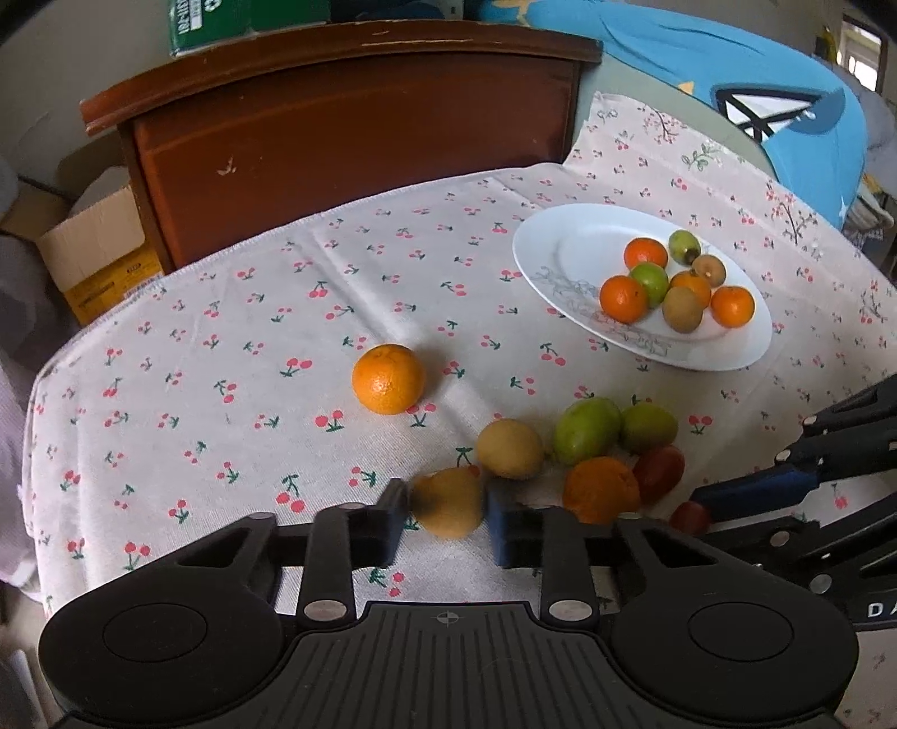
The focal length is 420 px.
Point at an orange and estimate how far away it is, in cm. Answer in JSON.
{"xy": [387, 375], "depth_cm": 18.3}
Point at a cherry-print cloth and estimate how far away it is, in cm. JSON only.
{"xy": [207, 403], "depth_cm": 19.8}
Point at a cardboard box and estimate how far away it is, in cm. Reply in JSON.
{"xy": [110, 264], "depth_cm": 32.7}
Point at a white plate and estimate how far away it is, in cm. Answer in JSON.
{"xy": [568, 249], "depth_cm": 29.7}
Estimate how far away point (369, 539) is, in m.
0.10
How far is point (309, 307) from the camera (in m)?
0.25
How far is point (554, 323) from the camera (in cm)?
24.8
